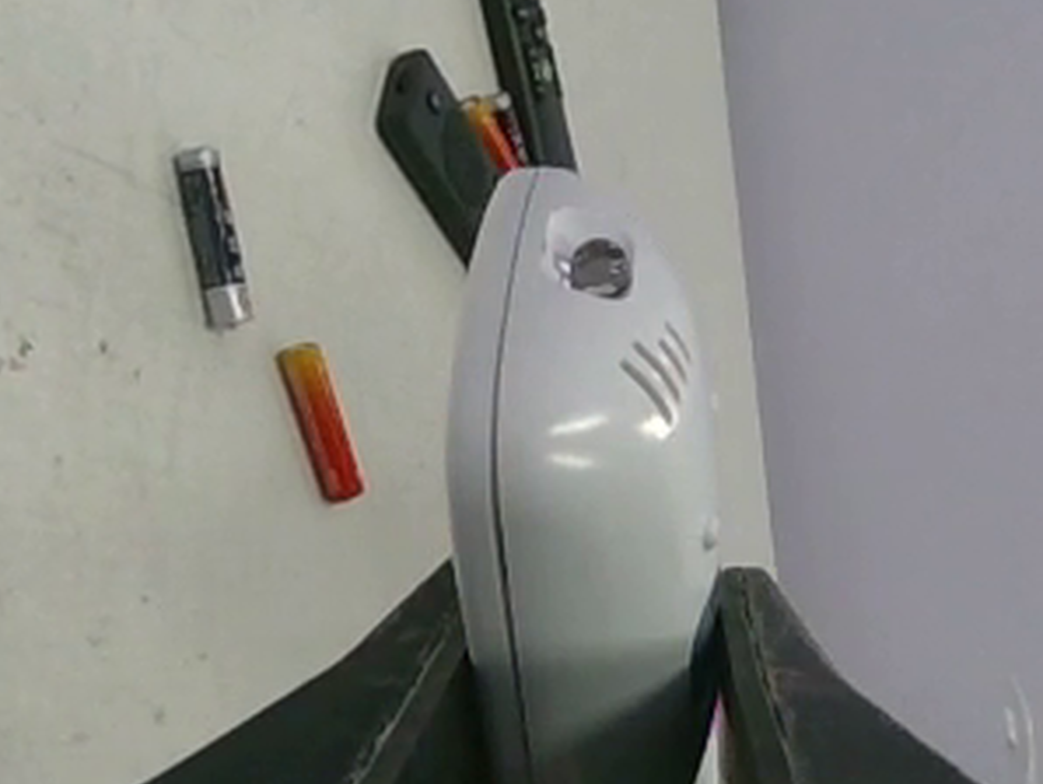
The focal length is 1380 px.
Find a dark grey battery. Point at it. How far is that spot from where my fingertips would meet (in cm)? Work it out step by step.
Where the fingertips would meet: at (611, 587), depth ~ 14.9 cm
Dark grey battery: at (211, 222), depth ~ 32.8 cm
Forward = object depth - fingertip depth = 32.8 - 14.9 = 17.9 cm
Right of the fingertips ~ -10.1 cm
Down from the fingertips ~ -6.6 cm
Total distance = sqrt(forward**2 + right**2 + down**2) = sqrt(17.9**2 + (-10.1)**2 + (-6.6)**2) = 21.6 cm
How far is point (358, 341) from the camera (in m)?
0.401
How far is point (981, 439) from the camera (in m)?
0.860
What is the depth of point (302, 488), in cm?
36.1
